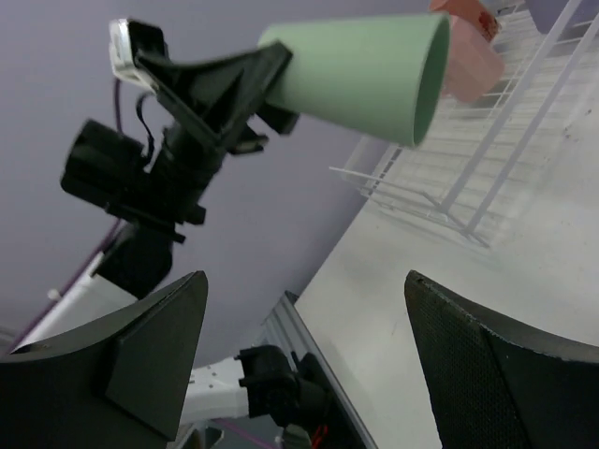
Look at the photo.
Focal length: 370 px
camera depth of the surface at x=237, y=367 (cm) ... 49.3
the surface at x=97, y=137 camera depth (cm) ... 31.6
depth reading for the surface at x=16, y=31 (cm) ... 51.0
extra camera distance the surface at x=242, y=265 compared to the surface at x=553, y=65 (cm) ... 21.7
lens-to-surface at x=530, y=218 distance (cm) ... 44.3
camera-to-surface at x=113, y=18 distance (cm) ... 54.0
